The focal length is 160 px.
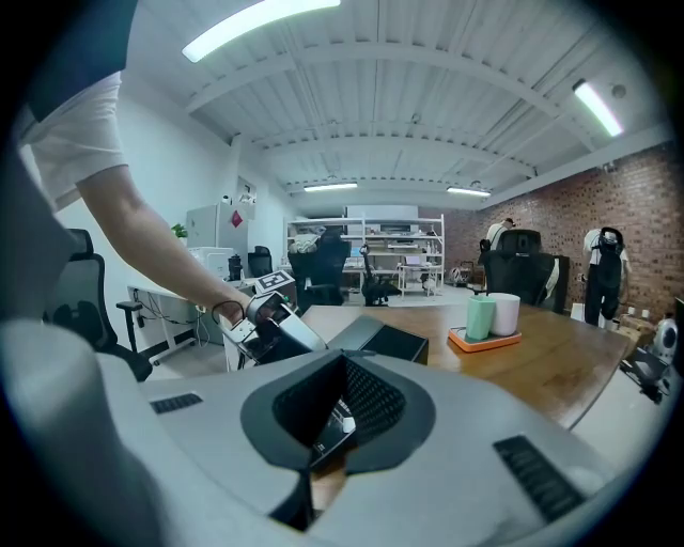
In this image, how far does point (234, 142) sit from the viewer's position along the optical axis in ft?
5.780

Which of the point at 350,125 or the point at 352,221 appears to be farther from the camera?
the point at 352,221

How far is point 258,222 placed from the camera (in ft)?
8.138

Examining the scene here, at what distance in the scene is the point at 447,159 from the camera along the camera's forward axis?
2389mm

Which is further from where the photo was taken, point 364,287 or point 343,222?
point 343,222

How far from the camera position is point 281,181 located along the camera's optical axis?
3.498 metres

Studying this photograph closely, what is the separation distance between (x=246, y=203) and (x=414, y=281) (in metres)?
3.784

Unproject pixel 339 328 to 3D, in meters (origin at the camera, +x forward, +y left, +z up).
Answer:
(0.418, 0.011, -0.154)

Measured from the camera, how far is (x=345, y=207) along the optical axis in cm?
395.1

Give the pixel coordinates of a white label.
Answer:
[348,425]

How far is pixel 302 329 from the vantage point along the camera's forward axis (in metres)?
0.224

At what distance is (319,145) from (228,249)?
2.245 metres

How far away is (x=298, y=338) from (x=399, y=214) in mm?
4287

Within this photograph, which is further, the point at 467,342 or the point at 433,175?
the point at 433,175

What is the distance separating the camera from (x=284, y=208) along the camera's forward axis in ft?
12.362

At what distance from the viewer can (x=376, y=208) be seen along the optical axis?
3.952m

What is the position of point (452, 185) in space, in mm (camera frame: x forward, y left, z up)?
(3348, -2772, 2187)

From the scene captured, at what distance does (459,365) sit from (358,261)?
9.674 ft
